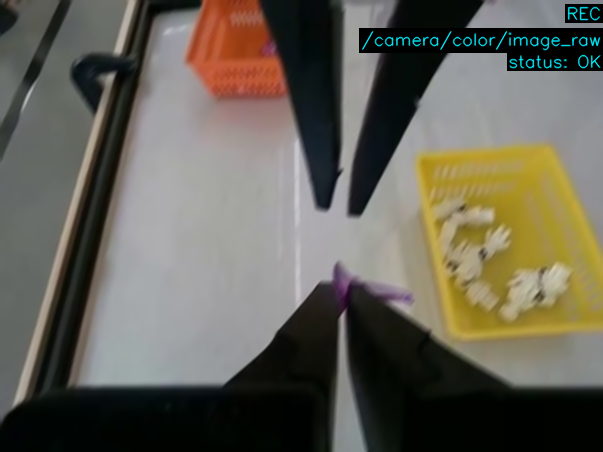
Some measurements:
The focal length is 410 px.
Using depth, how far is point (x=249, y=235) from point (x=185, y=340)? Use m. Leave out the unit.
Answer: 0.107
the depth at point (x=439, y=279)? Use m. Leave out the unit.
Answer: 0.301
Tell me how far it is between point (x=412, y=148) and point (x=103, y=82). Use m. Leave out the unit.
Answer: 0.378
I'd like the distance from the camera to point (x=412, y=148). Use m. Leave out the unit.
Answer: 0.408
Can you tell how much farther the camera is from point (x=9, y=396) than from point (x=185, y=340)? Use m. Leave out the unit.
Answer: 0.820
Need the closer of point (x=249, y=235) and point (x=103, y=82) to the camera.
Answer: point (x=249, y=235)
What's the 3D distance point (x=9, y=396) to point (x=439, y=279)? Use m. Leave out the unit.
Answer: 1.342
